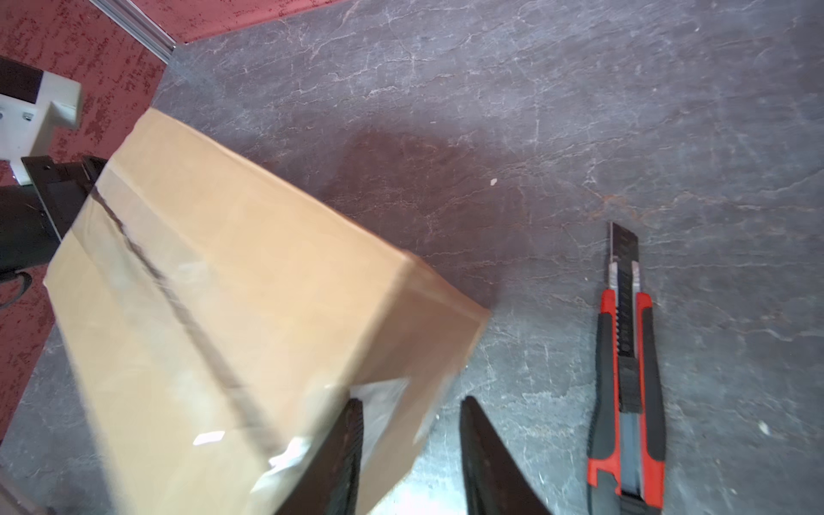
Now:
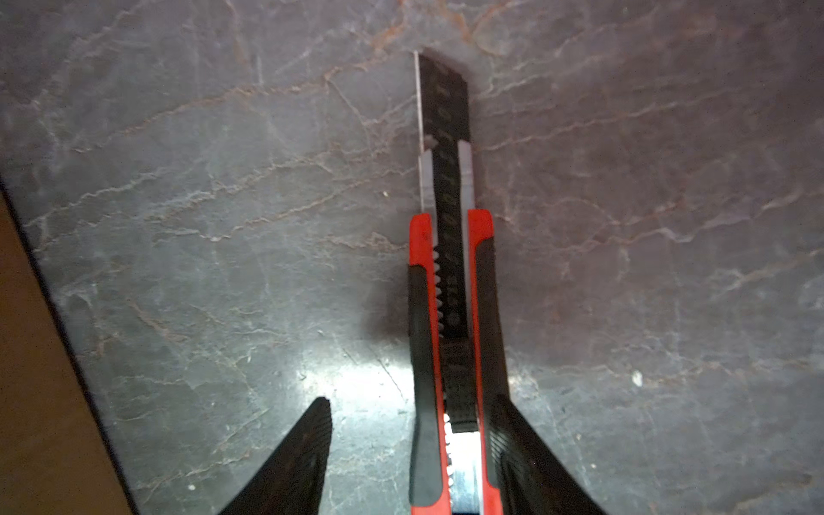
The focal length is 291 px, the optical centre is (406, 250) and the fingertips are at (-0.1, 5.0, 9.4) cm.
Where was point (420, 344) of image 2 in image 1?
[605, 356]
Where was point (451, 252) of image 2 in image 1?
[625, 312]
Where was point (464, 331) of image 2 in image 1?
[632, 355]
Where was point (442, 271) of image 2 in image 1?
[620, 320]
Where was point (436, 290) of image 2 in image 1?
[616, 329]
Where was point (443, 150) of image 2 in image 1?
[623, 263]
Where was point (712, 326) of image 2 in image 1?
[820, 403]
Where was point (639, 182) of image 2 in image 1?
[746, 300]
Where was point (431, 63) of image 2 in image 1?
[618, 227]
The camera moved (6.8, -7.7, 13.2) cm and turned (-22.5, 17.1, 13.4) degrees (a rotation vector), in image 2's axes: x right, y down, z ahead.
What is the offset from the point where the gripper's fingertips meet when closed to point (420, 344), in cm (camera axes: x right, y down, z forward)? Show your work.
In image 1: (605, 356)
Lens distortion: small
Corrected for the turn = (605, 356) rotated by (22.5, -17.1, -13.4) degrees = (496, 200)
Disparity in y = 200 - 344 = -144 px
Pixels from centre = 200 - 250 = -50 px
Depth = (focal length × move down - pixels from centre × move ahead) / disparity = (291 × (-7.7) - (-50) × 13.2) / (-144) = (-2240.7 - (-660)) / (-144) = -1580.7 / (-144) = 11.0 cm
Right of the camera ≈ 0.5 cm
Down from the camera ≈ 3.4 cm
Offset = (right, down, depth) - fingertips = (0.5, 3.4, 11.0) - (-0.1, 5.0, 9.4) = (0.6, -1.6, 1.6) cm
Between the fingers? no
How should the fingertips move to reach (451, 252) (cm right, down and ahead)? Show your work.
In image 1: (625, 312)
Lens distortion: small
Corrected for the turn = (625, 312) rotated by (22.5, -17.1, -13.4) degrees = (509, 159)
Disparity in y = 159 - 252 = -93 px
Pixels from centre = 159 - 250 = -91 px
Depth = (focal length × move down - pixels from centre × move ahead) / disparity = (291 × (-7.7) - (-91) × 13.2) / (-93) = (-2240.7 - (-1201.2)) / (-93) = -1039.5 / (-93) = 11.2 cm
Right of the camera = (x - centre x) × depth / focal length = (451 - 406) × 11.2 / 291 = 1.7 cm
Down from the camera = (y - centre y) × depth / focal length = (252 - 250) × 11.2 / 291 = 0.1 cm
Offset = (right, down, depth) - fingertips = (1.7, 0.1, 11.2) - (-0.1, 5.0, 9.4) = (1.8, -4.9, 1.8) cm
Between the fingers? no
